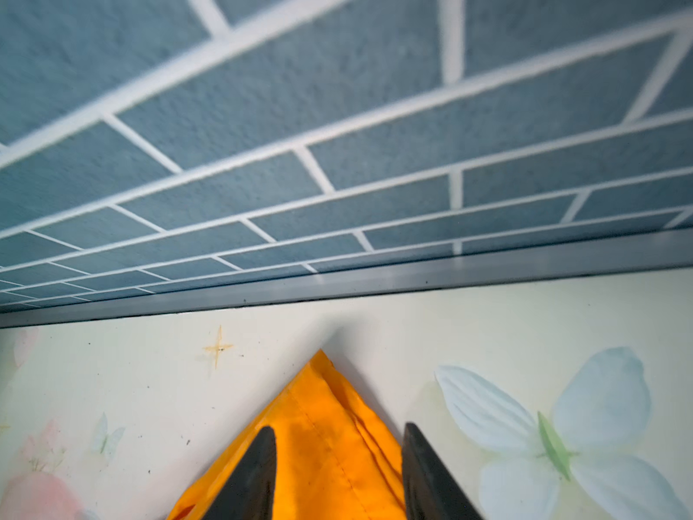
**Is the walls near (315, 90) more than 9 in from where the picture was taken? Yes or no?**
no

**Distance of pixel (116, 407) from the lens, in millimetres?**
274

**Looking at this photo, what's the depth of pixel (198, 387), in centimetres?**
25.2

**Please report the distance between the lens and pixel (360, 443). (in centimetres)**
18.7

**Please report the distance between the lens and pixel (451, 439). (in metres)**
0.181

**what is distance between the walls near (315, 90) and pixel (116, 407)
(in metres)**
0.337

